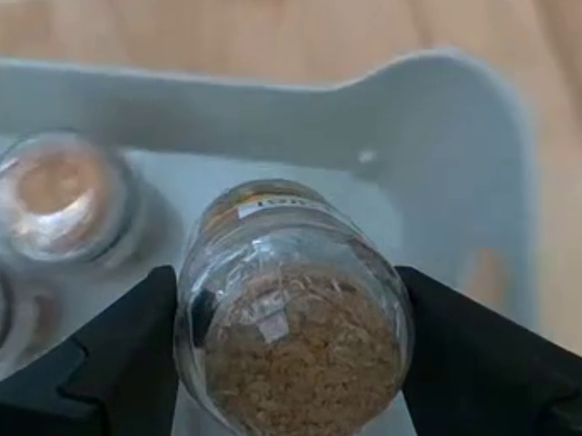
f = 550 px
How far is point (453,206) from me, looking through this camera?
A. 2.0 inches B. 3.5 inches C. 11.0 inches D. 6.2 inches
D.
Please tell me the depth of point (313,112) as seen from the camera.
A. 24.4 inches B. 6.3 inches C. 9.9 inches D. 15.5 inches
B.
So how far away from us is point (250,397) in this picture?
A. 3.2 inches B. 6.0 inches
A.
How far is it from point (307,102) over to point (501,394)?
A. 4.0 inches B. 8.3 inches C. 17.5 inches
A.
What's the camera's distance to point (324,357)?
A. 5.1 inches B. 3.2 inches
B.
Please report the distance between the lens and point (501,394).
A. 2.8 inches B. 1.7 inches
A.
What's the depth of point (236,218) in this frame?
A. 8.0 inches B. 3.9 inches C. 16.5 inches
B.
